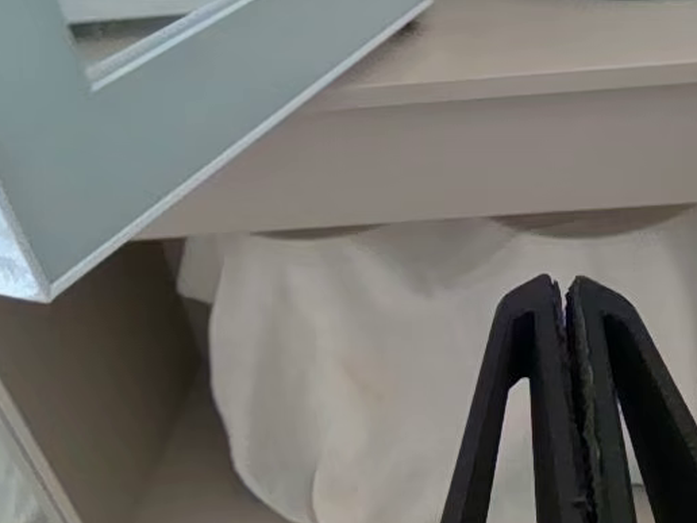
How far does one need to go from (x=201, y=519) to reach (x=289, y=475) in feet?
0.413

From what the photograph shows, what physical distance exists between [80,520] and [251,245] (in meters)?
0.325

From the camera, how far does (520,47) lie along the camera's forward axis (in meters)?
0.588

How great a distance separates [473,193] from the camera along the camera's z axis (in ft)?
1.986

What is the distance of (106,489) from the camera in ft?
3.027

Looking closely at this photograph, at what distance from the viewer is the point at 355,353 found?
32.20 inches

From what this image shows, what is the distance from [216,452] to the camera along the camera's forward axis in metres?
1.028

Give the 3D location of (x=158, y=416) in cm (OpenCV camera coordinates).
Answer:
(-21.4, 18.1, 105.0)

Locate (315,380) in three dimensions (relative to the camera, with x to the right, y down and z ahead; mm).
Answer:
(-28, 112, 839)

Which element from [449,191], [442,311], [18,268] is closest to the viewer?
[18,268]

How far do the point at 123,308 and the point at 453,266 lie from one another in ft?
1.332

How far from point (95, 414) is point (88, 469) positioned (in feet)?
0.184

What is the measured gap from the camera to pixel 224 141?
1.534 feet

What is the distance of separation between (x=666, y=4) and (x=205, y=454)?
0.693 metres

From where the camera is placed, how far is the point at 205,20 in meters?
0.453

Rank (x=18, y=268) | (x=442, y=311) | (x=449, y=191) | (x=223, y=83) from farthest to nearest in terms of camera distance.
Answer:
(x=442, y=311)
(x=449, y=191)
(x=223, y=83)
(x=18, y=268)

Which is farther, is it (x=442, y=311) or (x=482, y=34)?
(x=442, y=311)

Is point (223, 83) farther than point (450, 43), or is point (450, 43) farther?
point (450, 43)

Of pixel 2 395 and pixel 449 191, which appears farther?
pixel 2 395

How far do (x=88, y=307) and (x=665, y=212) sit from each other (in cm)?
57.1

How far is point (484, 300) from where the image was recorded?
74.8cm

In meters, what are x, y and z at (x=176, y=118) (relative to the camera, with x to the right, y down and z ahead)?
(-0.077, -0.065, 0.437)

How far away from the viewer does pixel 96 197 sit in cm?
39.5
